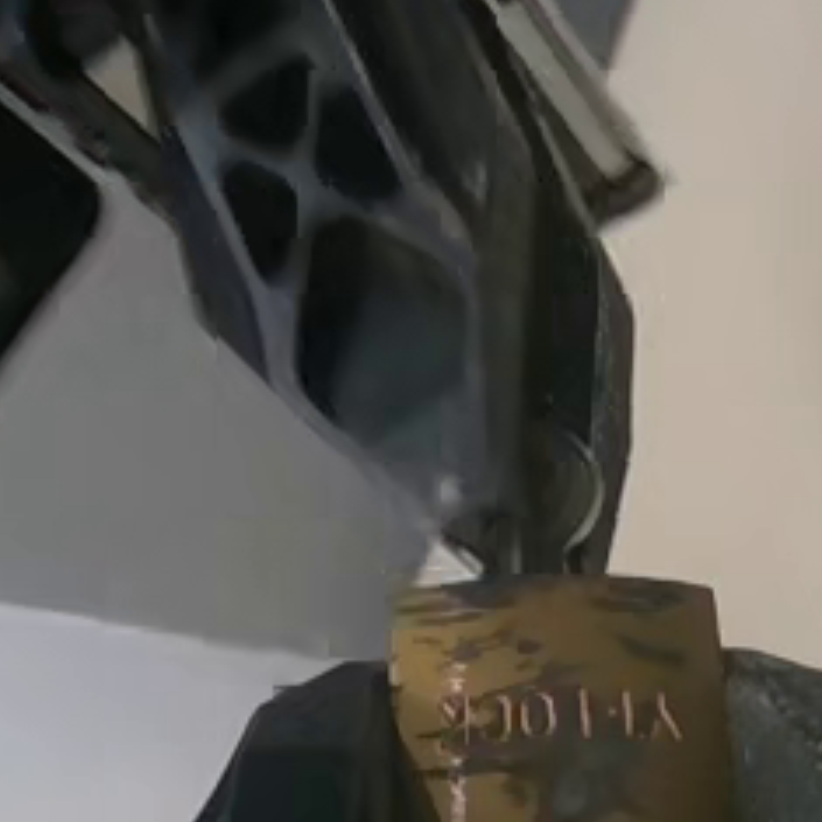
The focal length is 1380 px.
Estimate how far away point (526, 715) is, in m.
0.092
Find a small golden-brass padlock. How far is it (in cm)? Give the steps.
Location: (561, 715)
Edges: (415, 756), (730, 751)
Span in pixels = √((730 - 415)² + (756 - 751)²) = 315 px
True span ≈ 2.1 cm
Depth = focal length · true span / span in pixels = 1380 · 2.1 / 315 = 9.2 cm
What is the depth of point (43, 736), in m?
0.834
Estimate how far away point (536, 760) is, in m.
0.090
